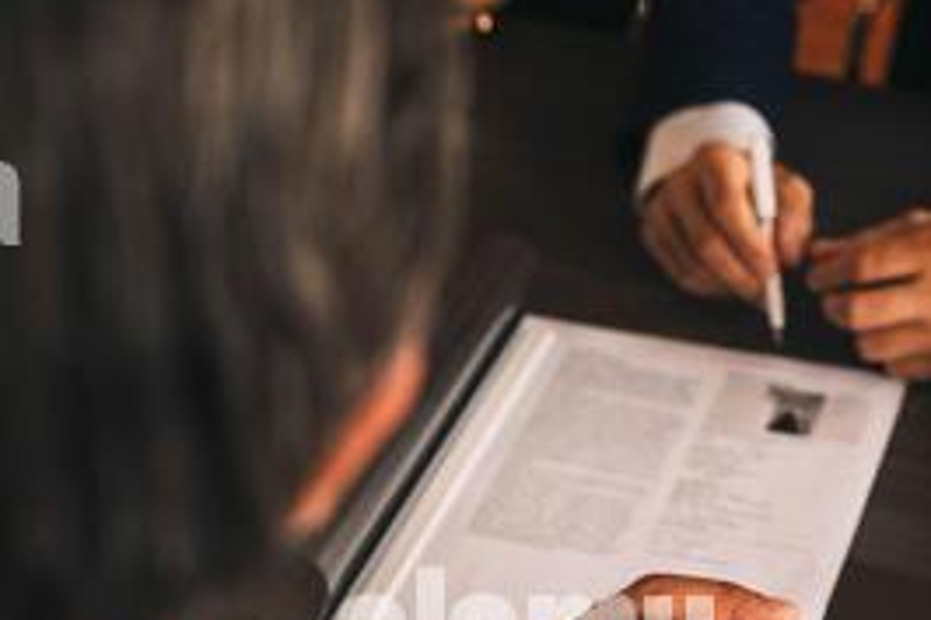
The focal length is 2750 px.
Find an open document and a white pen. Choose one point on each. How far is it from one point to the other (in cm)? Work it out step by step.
Open document: at (621, 495), depth ≈ 135.5 cm
White pen: at (771, 232), depth ≈ 149.0 cm
Gap across the image ≈ 17.5 cm
Depth gap = 149.0 − 135.5 = 13.5 cm
Straight-line distance = √(gap across the image² + depth gap²) = √(17.5² + 13.5²) = 22.1 cm
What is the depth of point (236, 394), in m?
0.803
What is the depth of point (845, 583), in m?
1.311
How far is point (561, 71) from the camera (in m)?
1.714
